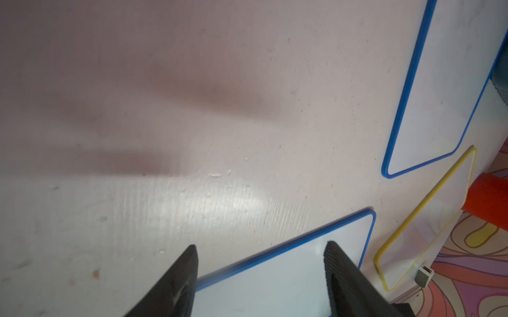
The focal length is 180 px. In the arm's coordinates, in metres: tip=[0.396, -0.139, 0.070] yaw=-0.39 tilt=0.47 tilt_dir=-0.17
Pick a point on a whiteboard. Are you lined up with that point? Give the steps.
Whiteboard: at (463, 29)
Where the gripper would land: (224, 199)
Offset right in the picture ~ 0.290 m
Offset up in the picture ~ 0.136 m
Picture right, in the arm's axes = (cos(yaw), sin(yaw)) = (cos(-0.39), sin(-0.39)) = (0.925, -0.380)
Picture up, in the arm's axes = (-sin(yaw), cos(yaw)) = (0.380, 0.925)
Move = offset right * picture right + offset up * picture up = 0.290 * (0.925, -0.380) + 0.136 * (0.380, 0.925) = (0.320, 0.016) m
Goal = tip + move = (0.396, -0.139) + (0.320, 0.016) = (0.716, -0.123) m
Length of the move = sqrt(0.320**2 + 0.016**2) = 0.320 m
Lined up (within 0.02 m)? 0.320 >= 0.02, so no
